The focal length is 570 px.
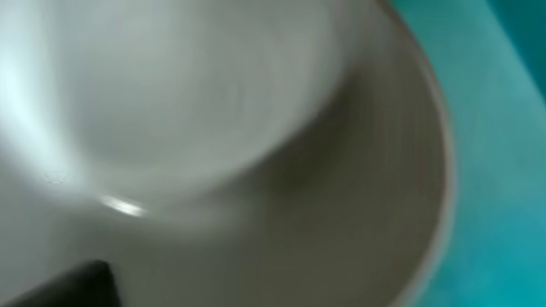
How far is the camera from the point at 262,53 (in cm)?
14.2

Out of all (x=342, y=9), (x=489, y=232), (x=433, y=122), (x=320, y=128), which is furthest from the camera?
(x=489, y=232)

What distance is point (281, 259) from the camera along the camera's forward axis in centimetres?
15.4

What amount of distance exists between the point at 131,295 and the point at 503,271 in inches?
4.46

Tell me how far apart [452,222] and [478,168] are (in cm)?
2.1

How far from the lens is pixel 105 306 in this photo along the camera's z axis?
0.100m

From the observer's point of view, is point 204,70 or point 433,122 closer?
point 433,122

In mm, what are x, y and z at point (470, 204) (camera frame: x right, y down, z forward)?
(60, 16, 167)

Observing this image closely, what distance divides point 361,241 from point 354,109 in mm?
32

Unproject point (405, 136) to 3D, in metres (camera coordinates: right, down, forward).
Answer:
(0.030, -0.004, 0.124)

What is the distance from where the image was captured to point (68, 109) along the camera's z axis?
0.153m

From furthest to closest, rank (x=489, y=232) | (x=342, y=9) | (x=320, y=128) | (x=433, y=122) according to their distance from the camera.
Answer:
(x=489, y=232), (x=320, y=128), (x=342, y=9), (x=433, y=122)

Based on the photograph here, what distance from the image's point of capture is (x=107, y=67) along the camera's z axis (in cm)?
14.7

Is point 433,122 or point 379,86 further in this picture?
point 379,86

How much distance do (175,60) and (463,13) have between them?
72 millimetres

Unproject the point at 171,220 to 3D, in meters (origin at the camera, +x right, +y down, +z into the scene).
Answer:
(-0.027, 0.018, 0.168)

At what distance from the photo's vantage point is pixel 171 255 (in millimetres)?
164

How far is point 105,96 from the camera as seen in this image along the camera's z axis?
0.152m

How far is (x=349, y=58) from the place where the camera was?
5.35 inches

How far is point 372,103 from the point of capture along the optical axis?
13.5 cm

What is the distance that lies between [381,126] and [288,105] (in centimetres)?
2.7

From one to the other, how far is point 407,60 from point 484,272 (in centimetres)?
11.4

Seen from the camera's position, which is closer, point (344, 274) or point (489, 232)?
point (344, 274)
